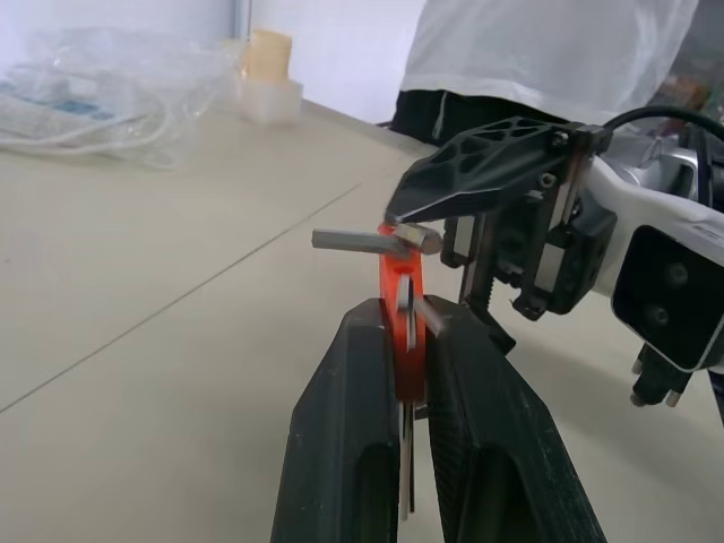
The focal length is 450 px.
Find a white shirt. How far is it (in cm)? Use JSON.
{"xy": [542, 57], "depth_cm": 64.1}
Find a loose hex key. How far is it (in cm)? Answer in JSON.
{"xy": [373, 239], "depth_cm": 9.7}
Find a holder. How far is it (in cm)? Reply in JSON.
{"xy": [401, 317], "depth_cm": 8.3}
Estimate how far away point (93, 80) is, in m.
0.505
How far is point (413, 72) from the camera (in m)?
0.752
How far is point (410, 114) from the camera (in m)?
0.787
